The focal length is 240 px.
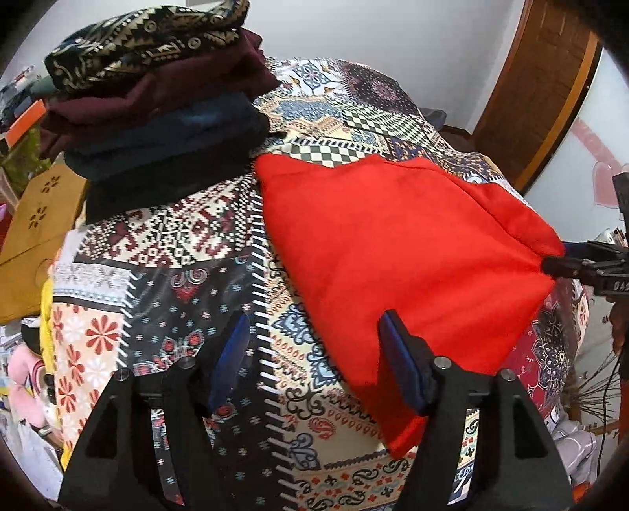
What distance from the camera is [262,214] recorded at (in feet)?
0.827

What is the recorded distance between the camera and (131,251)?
20.2 cm

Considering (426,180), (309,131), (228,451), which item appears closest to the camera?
(228,451)

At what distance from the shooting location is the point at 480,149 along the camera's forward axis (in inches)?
64.68

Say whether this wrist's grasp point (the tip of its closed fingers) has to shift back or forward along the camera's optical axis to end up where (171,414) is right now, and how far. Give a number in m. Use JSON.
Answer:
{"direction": "back", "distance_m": 0.083}

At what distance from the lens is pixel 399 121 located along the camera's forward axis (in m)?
0.517

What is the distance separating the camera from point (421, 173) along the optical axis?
235mm

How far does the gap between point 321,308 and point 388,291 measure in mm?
47

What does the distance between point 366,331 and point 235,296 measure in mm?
115

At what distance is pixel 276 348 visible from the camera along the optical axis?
0.168 meters

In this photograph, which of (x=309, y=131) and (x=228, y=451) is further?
(x=309, y=131)

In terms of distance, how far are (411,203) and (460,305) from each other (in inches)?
4.15

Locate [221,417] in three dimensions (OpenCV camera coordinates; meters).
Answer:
(-0.066, 0.115, 0.132)

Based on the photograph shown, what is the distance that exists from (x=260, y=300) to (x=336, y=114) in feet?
1.143

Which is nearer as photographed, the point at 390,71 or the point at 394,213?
the point at 394,213

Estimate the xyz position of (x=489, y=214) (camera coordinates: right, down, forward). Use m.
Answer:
(0.184, -0.041, 0.203)

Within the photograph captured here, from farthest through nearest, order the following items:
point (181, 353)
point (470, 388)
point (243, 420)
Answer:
point (181, 353) > point (243, 420) > point (470, 388)

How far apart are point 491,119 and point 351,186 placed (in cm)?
220.9

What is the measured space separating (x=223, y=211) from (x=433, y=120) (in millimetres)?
1632

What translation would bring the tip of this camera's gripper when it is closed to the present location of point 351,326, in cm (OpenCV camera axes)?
(2.4, 1.2, 1.8)

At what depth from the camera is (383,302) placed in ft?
0.498

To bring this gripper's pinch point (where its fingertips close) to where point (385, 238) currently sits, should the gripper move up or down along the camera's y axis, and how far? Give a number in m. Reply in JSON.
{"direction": "up", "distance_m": 0.046}

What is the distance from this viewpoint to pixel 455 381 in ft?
0.198

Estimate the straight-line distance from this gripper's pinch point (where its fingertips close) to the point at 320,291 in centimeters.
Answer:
4.0

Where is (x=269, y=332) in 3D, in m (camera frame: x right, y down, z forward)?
(-0.034, 0.061, 0.176)

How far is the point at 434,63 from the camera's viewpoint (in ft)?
3.815
